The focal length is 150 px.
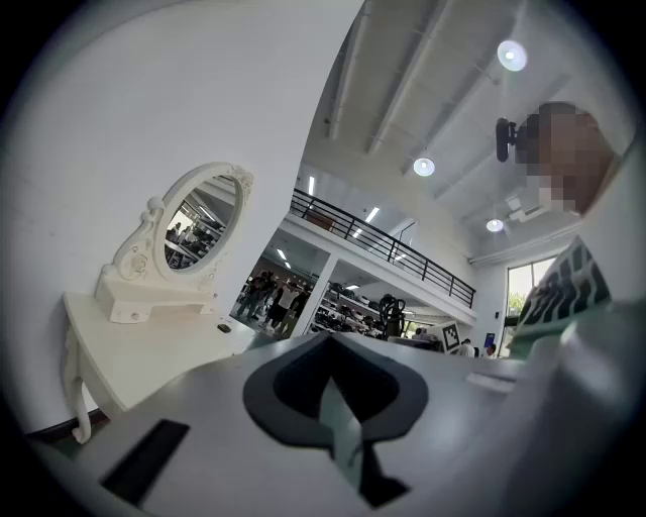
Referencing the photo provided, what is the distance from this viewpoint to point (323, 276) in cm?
359.3

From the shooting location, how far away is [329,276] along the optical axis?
3.60m

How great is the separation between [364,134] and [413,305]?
18.746 feet

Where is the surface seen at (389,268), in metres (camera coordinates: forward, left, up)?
(3.755, -1.630, -0.280)

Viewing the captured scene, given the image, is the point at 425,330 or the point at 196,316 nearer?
the point at 425,330

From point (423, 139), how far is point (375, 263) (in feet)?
12.96

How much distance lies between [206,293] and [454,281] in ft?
20.67

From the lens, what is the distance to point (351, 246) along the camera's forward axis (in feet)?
12.41

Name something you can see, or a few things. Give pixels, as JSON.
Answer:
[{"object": "table", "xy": [151, 347]}]

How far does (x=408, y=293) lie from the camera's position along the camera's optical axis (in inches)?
149.07

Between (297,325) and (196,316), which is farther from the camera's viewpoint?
(297,325)

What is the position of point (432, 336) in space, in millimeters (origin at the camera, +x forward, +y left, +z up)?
(277, -237, -177)

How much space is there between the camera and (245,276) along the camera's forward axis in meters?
1.54

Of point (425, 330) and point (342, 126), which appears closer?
point (425, 330)

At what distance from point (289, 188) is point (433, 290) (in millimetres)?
4488

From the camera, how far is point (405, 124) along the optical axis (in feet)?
10.69

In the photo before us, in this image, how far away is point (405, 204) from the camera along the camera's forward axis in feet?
15.20

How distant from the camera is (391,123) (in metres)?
3.40
